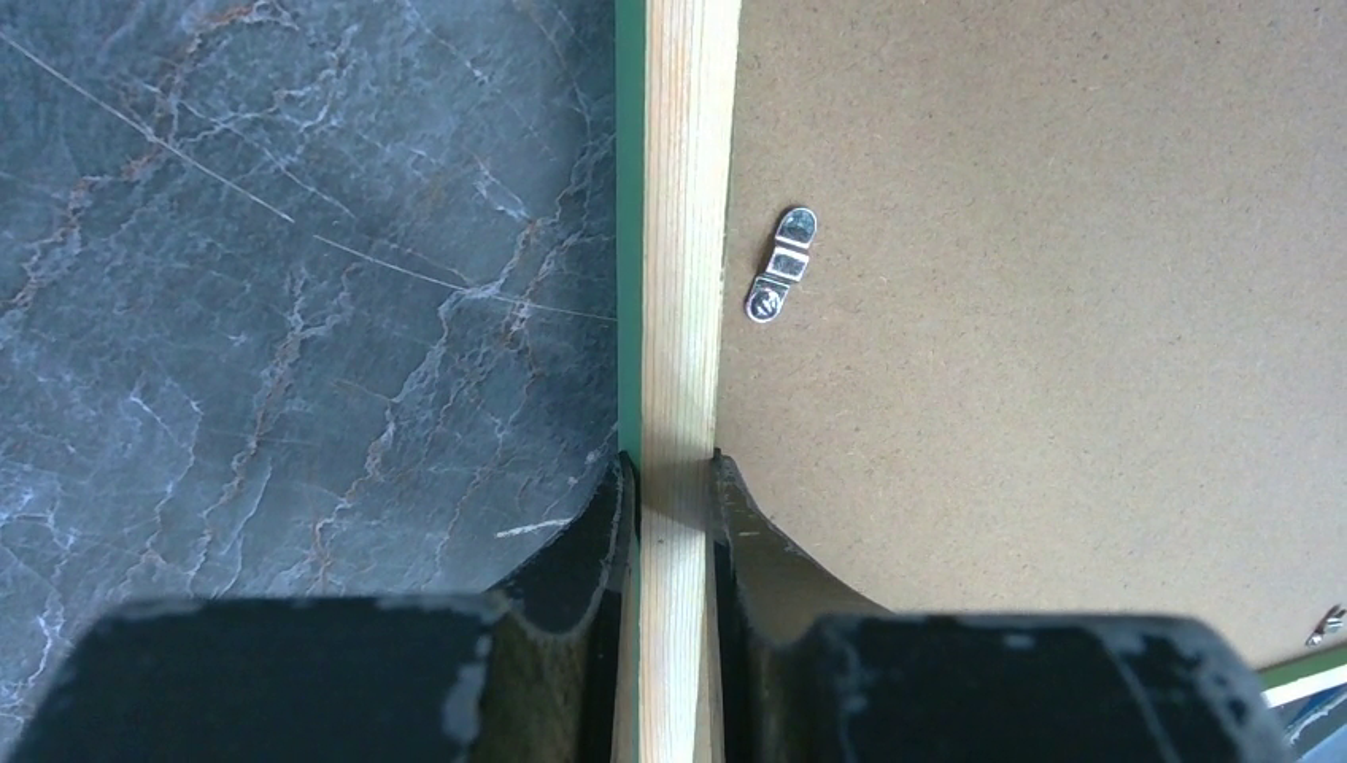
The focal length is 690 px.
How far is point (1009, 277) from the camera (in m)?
0.15
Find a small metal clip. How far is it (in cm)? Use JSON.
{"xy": [798, 226], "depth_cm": 12.9}
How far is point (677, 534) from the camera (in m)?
0.15
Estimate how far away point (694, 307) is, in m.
0.12
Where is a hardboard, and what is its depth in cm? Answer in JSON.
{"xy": [1031, 425], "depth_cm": 17.5}
